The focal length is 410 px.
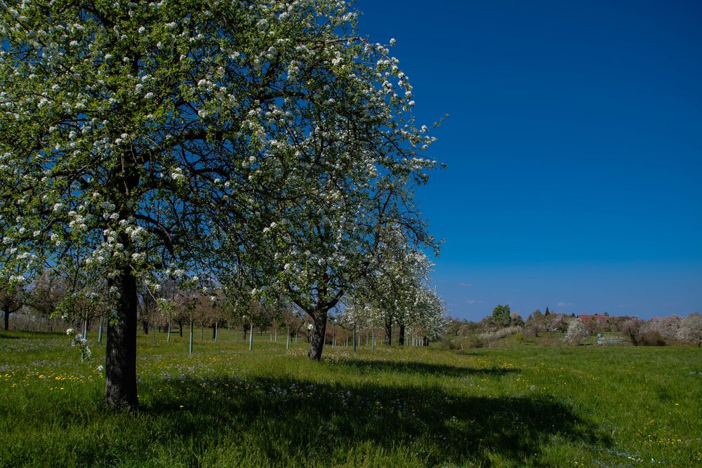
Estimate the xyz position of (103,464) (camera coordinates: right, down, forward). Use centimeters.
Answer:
(-371, 345, 610)

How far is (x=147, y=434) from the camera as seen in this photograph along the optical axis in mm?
7102

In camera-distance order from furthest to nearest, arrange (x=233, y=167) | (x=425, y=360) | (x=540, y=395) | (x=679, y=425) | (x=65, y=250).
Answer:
(x=425, y=360)
(x=540, y=395)
(x=679, y=425)
(x=233, y=167)
(x=65, y=250)

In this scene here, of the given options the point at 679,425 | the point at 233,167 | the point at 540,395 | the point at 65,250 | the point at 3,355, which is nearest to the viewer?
the point at 65,250

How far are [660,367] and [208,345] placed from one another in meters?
36.5

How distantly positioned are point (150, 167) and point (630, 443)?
12113 millimetres

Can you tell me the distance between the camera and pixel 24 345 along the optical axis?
88.0ft

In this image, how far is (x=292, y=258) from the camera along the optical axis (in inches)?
295

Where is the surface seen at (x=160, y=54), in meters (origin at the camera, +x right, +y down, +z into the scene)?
(-3.46, -3.26, 7.38)

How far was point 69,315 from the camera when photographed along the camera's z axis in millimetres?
6270

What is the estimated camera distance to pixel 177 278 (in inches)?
256

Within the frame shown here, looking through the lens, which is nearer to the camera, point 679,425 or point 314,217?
point 314,217

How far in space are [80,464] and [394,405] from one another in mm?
7444

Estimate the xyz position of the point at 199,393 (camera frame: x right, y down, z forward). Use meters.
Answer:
(-3.87, 4.07, 10.41)

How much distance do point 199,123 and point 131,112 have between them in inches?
51.2

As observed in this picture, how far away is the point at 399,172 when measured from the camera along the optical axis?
8.78 metres

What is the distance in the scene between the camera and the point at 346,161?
855 centimetres

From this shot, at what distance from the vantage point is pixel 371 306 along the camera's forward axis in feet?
86.7

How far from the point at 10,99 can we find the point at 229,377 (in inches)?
383

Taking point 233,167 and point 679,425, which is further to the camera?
point 679,425

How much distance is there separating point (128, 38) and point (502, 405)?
43.7 ft

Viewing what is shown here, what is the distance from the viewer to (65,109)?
6.18 meters

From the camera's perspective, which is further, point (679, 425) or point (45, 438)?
point (679, 425)
